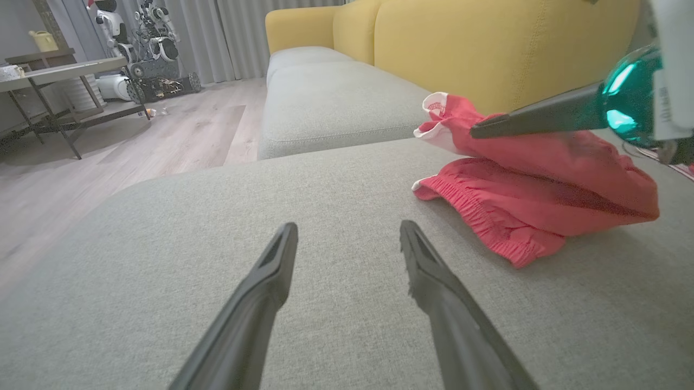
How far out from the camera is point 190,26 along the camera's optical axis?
2.879m

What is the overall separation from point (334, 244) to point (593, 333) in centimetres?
20.3

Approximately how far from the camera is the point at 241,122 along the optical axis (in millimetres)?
1867

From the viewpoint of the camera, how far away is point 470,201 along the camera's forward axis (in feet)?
0.740

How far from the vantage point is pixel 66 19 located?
2466 mm

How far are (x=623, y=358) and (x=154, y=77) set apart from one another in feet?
11.610

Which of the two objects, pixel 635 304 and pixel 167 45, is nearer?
pixel 635 304

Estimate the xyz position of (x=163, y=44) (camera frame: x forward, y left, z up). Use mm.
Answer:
(2611, 1863, 1659)

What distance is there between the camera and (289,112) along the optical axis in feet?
2.310

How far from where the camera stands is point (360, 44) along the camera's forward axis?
163.3cm

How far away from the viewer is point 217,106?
2.242 metres

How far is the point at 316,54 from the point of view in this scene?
180.1 centimetres

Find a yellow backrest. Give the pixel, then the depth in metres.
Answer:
[488, 49], 0.650 metres

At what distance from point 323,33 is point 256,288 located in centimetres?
289.6

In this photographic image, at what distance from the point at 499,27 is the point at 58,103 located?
3.468 meters

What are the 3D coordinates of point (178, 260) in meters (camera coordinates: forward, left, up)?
(0.247, 0.158, -0.051)

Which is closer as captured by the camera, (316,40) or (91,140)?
(91,140)

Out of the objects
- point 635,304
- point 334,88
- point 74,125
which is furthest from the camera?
point 74,125
